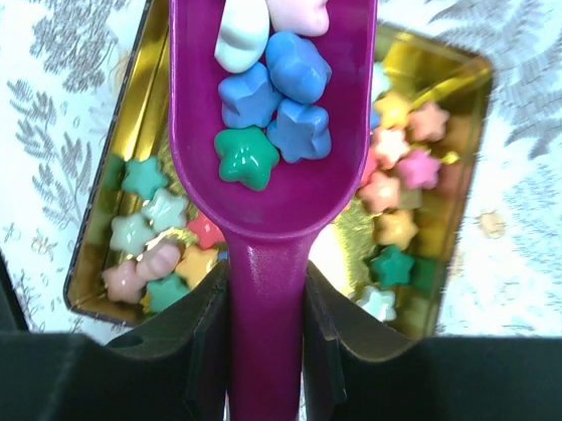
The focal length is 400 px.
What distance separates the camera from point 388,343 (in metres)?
0.074

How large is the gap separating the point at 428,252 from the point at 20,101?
0.785ft

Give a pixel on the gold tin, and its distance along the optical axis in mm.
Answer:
[451,77], 216 mm

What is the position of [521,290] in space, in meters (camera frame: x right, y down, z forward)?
(0.154, 0.052, 0.253)

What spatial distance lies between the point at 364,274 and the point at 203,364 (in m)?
0.167

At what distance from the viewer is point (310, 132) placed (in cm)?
11.6

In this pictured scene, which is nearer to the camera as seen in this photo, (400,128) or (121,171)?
(121,171)

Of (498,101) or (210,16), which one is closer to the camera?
(210,16)

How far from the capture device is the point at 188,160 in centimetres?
11.0

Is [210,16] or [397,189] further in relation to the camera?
[397,189]

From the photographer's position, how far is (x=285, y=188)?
12.2cm

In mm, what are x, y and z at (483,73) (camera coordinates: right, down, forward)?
(100, -68, 198)

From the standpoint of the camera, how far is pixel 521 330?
0.252m

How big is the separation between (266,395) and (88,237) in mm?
111

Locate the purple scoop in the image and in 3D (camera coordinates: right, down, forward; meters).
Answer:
[270, 173], at (-0.003, -0.012, 0.127)

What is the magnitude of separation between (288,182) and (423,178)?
12.5 centimetres

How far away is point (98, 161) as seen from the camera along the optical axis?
0.221 m

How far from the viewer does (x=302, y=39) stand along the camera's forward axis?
0.117 m

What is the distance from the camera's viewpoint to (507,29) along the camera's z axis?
0.848 ft
